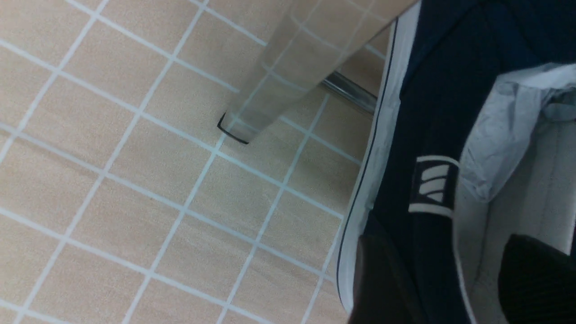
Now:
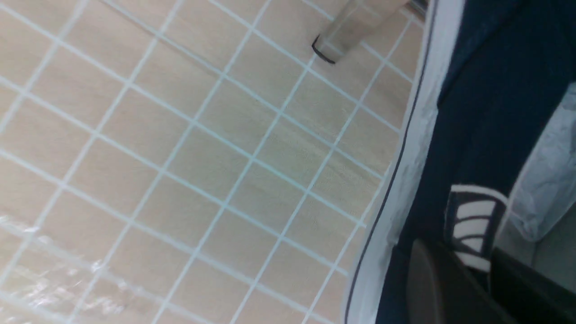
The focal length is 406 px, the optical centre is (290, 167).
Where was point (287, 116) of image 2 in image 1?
[193, 213]
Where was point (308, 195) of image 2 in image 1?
[227, 310]
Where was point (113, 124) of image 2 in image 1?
out of view
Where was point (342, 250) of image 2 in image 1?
out of view
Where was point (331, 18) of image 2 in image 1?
[237, 90]
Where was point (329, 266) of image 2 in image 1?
out of view
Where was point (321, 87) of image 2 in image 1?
[233, 172]
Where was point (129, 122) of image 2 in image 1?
out of view
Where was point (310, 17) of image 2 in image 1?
[213, 91]
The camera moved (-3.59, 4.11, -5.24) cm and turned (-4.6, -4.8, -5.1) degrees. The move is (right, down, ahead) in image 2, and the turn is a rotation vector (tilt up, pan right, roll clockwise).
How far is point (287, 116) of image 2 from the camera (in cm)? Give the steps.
In image 1: (193, 213)
Lens distortion: small
With the camera's turn undone = (193, 213) rotated by (4.6, 4.8, 5.1) degrees = (227, 173)
Disparity in x = 227 - 287 = -60 px
Pixels from centre = 227 - 290 = -63 px
Depth = (focal length * move right - pixels from centre * move ahead) / disparity = (406 * (-3.59) - (-63) * (-5.24)) / (-60) = (-1457.54 - 330.12) / (-60) = -1787.66 / (-60) = 29.8 cm
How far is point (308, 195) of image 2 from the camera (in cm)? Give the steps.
In image 1: (227, 310)
Lens distortion: small
With the camera's turn undone = (227, 310) rotated by (4.6, 4.8, 5.1) degrees = (252, 269)
Disparity in y = 269 - 195 = 74 px
Pixels from centre = 269 - 167 = 102 px
Depth = (focal length * move down - pixels from centre * move ahead) / disparity = (406 * 4.11 - 102 * (-5.24)) / 74 = (1668.66 - (-534.48)) / 74 = 2203.14 / 74 = 29.8 cm
